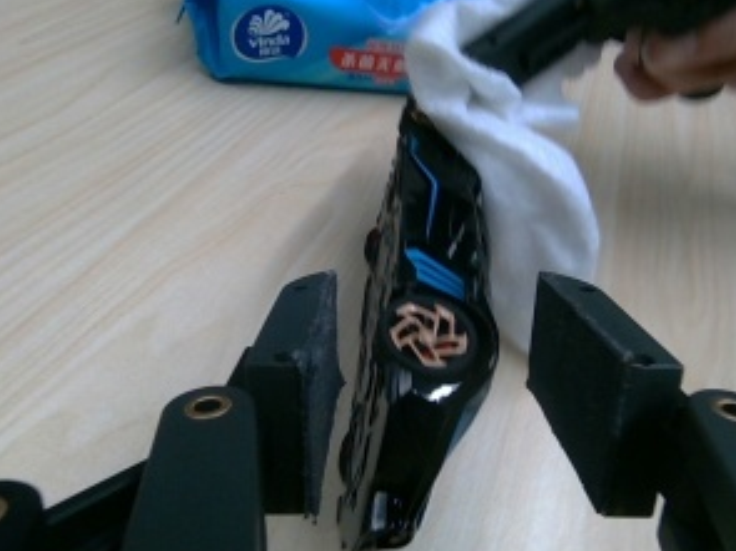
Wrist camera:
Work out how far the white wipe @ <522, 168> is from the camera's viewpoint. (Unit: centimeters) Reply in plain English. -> Seen from the camera, the white wipe @ <522, 168> lies at a depth of 16 centimeters.
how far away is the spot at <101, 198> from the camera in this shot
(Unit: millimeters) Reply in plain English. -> Measured from the camera, the spot at <101, 198> is 218 millimeters away.
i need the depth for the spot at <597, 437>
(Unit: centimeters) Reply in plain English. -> The distance between the lens and the spot at <597, 437> is 7 centimeters.
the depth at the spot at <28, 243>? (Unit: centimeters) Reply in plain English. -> The spot at <28, 243> appears at a camera distance of 20 centimeters.
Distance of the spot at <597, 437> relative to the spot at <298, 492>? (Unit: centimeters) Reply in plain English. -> The real-world distance between the spot at <298, 492> and the spot at <597, 437> is approximately 4 centimeters.
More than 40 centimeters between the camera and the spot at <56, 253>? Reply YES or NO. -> NO
